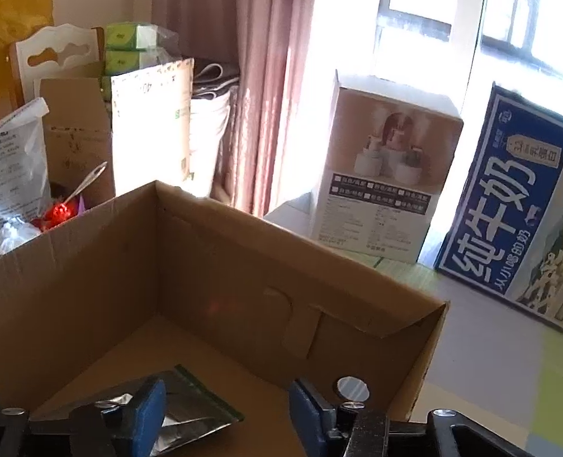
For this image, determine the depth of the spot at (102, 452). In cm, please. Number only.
6.4

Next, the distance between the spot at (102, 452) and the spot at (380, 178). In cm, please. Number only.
39.8

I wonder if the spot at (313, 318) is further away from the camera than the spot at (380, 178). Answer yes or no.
No

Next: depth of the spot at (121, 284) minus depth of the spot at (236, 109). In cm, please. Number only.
-118.8

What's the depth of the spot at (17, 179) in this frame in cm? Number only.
82.2

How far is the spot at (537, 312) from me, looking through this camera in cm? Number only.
41.8

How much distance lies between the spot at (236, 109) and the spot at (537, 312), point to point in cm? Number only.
126.1

